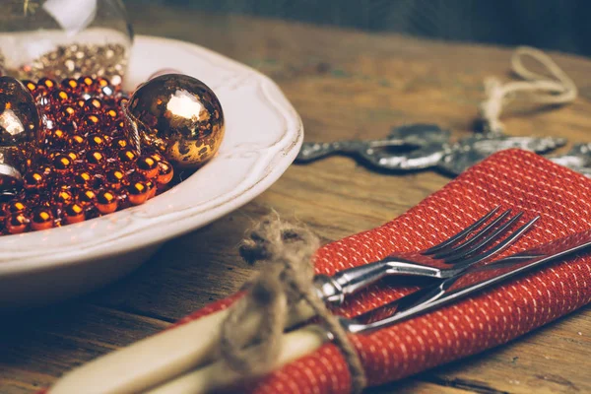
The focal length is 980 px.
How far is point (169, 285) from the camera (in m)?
0.437
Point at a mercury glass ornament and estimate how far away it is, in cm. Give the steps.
Pixel: (176, 119)
Edges: (134, 93), (219, 146)
Apparent span = sqrt((219 - 134)^2 + (146 - 93)^2) = 100 px
Real span: about 4.6 cm
Depth = focal length * real span / apparent span = 980 * 4.6 / 100 = 45.1 cm
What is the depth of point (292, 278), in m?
0.358
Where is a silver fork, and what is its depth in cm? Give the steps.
Pixel: (430, 257)
Edges: (318, 293), (539, 218)
Apparent span = sqrt((539 - 318)^2 + (293 - 218)^2) = 233 px
Real span: about 9.5 cm
Depth = focal length * real span / apparent span = 980 * 9.5 / 233 = 40.0 cm
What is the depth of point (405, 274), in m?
0.395
